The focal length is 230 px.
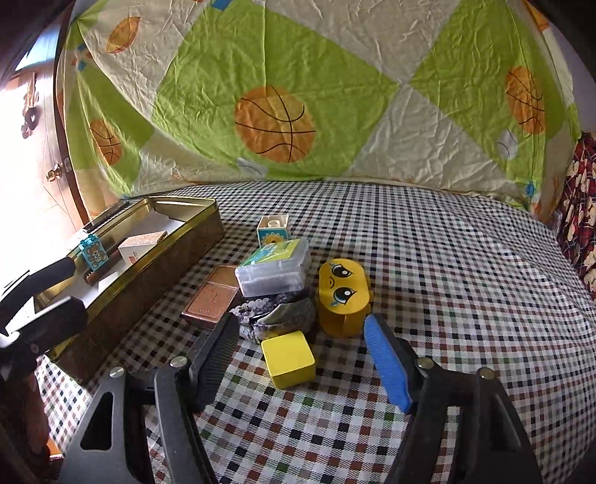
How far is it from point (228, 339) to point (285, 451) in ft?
0.278

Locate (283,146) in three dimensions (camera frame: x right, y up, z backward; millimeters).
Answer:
(-33, 208, -397)

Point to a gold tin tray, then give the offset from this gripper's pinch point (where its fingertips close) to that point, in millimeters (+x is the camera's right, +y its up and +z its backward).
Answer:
(178, 238), offset (-137, 57, -100)

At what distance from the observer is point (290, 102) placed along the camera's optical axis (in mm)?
343

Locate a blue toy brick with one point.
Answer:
(93, 253)

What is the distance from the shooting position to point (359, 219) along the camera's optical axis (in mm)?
322

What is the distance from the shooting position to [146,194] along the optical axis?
51.9 centimetres

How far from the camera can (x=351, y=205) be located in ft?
1.179

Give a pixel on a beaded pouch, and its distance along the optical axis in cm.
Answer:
(277, 318), 14.6 cm

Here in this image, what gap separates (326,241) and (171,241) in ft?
0.599

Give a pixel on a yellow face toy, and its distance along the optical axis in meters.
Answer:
[344, 293], 0.167 meters

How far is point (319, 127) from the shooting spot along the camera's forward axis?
36.5cm

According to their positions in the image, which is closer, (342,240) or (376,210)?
(342,240)

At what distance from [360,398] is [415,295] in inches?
4.52

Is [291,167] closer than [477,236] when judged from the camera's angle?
No

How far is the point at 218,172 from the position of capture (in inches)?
18.96

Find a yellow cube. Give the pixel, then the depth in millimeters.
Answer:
(288,359), 133 millimeters

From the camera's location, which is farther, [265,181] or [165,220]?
[265,181]

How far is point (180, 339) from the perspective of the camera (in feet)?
0.566

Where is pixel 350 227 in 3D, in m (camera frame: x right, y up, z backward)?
(0.068, 0.040, -0.304)

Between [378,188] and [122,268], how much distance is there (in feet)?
1.514

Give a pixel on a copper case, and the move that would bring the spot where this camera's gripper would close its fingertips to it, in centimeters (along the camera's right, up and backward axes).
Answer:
[214, 295], offset (-7.8, 0.1, -6.4)

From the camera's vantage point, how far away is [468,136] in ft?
0.996
